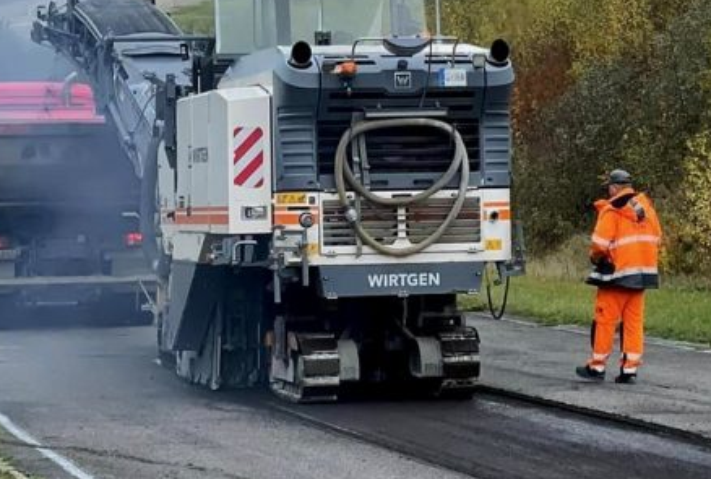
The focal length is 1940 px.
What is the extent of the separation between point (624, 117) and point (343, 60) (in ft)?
80.7

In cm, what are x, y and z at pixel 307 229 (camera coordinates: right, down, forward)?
(-42, -9, 1688)

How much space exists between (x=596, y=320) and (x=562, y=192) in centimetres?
2224

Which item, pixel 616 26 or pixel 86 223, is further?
pixel 616 26

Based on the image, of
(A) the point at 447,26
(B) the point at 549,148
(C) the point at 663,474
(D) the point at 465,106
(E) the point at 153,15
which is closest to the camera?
(C) the point at 663,474

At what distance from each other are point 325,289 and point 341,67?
1942mm

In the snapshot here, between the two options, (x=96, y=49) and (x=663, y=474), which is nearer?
(x=663, y=474)

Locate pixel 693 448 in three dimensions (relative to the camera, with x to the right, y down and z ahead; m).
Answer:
(2.43, 1.50, 13.85)

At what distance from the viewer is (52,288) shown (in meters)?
27.3

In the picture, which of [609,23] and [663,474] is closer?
[663,474]

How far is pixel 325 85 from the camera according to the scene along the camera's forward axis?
1678cm

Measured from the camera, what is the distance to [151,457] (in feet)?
47.2

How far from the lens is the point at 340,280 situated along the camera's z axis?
16943 mm

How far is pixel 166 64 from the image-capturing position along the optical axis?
76.1ft

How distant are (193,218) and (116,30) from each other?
6508mm

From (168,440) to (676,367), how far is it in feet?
21.6

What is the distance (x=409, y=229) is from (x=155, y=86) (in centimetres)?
570

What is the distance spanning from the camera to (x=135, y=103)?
22.8m

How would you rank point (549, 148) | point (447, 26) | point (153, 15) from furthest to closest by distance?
point (447, 26)
point (549, 148)
point (153, 15)

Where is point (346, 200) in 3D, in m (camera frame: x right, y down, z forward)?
(-0.08, -0.34, 16.95)

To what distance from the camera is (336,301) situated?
17877mm

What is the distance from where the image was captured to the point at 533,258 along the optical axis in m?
38.8

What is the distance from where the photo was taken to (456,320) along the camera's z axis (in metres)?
18.0
